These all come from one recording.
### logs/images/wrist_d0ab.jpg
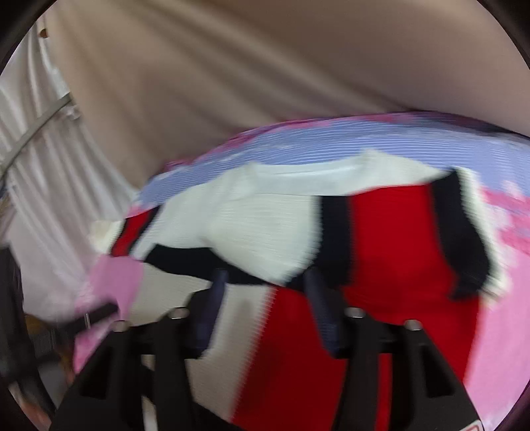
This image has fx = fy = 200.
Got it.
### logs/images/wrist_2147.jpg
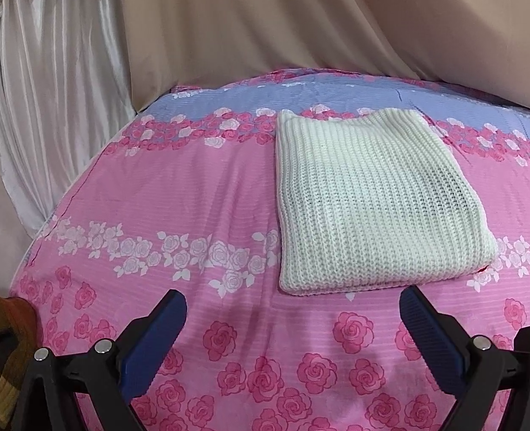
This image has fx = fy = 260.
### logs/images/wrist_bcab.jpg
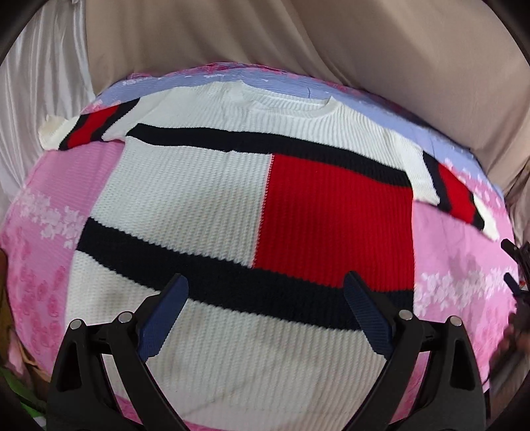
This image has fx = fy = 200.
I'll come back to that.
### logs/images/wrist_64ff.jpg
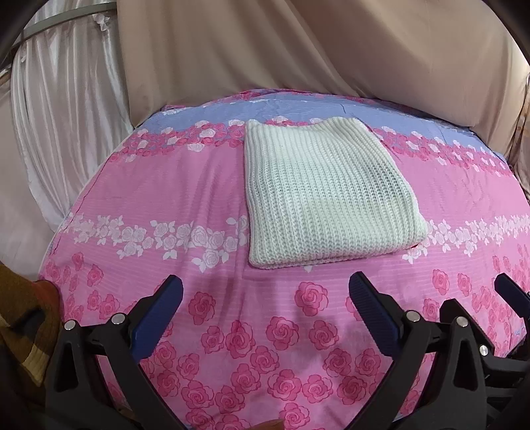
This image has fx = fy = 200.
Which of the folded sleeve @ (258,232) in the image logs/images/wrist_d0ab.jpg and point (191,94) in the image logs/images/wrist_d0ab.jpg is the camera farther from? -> point (191,94) in the image logs/images/wrist_d0ab.jpg
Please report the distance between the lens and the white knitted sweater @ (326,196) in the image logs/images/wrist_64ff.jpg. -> approximately 8.5 inches
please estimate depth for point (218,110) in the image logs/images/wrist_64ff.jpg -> approximately 19.4 inches
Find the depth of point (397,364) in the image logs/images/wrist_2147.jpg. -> approximately 6.9 inches
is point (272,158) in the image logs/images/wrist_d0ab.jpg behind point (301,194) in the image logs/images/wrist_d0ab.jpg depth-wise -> yes
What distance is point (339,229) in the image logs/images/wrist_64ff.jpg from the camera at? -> approximately 7.6 inches
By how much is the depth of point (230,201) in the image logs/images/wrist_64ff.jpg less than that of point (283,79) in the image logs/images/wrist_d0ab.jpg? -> 3.2 inches
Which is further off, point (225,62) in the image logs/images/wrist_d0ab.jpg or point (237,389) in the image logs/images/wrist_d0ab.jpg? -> point (225,62) in the image logs/images/wrist_d0ab.jpg
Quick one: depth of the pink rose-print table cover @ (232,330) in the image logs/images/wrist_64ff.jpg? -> approximately 7.1 inches
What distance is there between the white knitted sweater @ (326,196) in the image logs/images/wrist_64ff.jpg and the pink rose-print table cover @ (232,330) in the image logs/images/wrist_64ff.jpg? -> approximately 6.9 inches
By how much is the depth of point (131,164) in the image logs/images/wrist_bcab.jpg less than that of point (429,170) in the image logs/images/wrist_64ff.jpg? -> 2.6 inches
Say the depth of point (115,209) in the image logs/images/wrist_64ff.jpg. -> approximately 11.7 inches
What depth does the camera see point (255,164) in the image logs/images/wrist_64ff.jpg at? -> approximately 9.9 inches
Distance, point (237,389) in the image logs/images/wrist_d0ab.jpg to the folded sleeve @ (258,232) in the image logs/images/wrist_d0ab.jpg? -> approximately 7.7 inches
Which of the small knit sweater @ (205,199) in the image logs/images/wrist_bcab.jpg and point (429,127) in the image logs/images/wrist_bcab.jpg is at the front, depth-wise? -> the small knit sweater @ (205,199) in the image logs/images/wrist_bcab.jpg
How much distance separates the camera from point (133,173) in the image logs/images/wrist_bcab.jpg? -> approximately 9.8 inches
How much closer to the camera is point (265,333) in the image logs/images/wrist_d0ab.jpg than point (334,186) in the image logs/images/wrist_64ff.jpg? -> 1.4 inches
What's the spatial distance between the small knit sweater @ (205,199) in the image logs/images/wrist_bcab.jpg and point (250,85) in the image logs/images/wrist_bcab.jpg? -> approximately 12.4 inches
